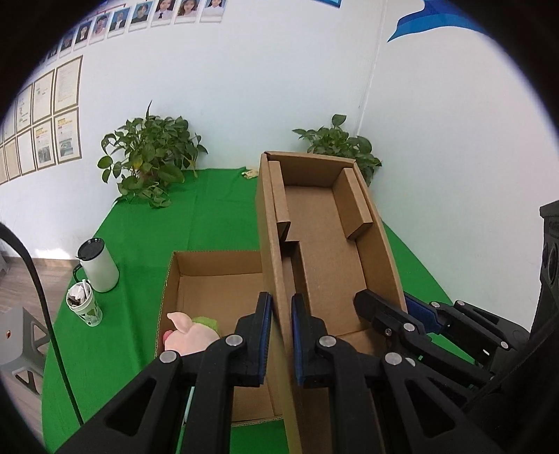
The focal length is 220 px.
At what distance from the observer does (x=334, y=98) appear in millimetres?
916

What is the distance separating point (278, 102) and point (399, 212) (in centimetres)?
76.6

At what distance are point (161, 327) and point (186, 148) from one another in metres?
0.784

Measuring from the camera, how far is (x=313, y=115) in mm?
966

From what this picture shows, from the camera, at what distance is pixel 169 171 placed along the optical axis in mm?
728

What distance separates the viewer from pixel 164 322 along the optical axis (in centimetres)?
29.7

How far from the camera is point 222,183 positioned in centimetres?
91.0

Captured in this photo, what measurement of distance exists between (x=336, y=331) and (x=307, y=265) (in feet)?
0.190

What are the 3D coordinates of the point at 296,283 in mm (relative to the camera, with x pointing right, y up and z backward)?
(13, -34, -167)

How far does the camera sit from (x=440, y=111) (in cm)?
52.7

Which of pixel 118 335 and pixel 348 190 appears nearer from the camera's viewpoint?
pixel 348 190

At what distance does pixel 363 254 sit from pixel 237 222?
563mm

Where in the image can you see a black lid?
[91, 249]

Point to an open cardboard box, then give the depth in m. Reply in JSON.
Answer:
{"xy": [213, 282], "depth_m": 0.473}

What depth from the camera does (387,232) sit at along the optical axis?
0.839m

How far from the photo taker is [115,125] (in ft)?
2.363

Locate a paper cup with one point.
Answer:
[83,303]

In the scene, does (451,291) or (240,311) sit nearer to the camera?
(240,311)

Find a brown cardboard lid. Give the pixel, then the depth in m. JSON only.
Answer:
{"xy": [324, 245], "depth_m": 0.179}

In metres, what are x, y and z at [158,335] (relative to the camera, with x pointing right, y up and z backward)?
(-0.187, -0.147, -0.268)

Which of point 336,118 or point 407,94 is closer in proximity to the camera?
point 407,94
